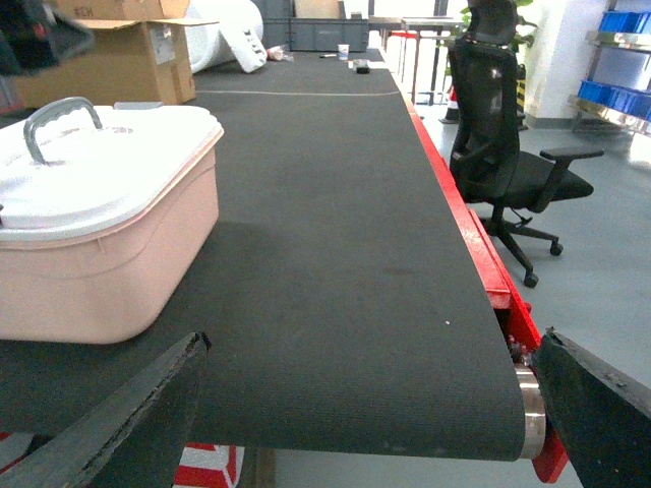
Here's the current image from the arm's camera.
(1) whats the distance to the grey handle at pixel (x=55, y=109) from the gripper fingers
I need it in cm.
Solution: Around 43.8 cm, I'd say.
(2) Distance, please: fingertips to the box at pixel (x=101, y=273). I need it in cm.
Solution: It measures 30.8 cm.
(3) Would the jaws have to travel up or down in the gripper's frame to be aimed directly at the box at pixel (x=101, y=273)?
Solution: The gripper should go down.
